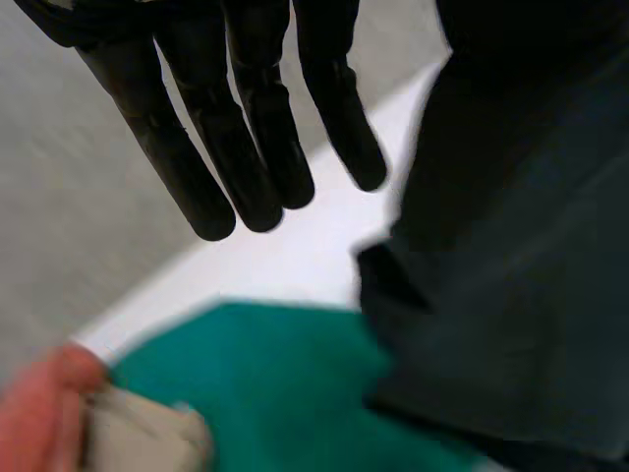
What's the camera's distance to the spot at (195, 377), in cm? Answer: 35.5 centimeters.
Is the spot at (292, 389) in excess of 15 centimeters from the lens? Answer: Yes.
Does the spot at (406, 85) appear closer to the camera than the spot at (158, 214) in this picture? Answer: No.
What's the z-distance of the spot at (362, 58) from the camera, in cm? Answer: 65.0 centimeters.
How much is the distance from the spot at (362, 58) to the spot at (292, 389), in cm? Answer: 55.9 centimeters.
